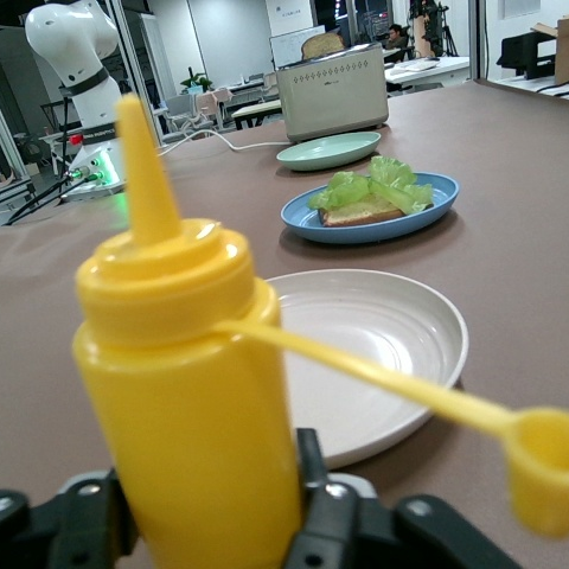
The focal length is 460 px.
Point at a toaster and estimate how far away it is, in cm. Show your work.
Location: (332, 94)
Edge pixels: (281, 102), (385, 82)
Size in pixels = √((385 - 281)² + (102 - 82)²) = 106 px
Real size ≈ 24.2 cm
Depth = focal length × real size / size in pixels = 460 × 24.2 / 106 = 105.0 cm
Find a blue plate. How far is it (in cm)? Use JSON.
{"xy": [408, 224], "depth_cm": 44.0}
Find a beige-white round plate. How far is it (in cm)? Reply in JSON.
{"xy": [382, 317], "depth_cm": 32.6}
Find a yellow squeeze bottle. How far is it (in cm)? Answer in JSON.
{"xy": [187, 396], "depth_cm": 8.7}
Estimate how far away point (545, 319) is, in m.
0.291
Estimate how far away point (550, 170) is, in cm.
54.7
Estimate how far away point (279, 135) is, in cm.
129.8
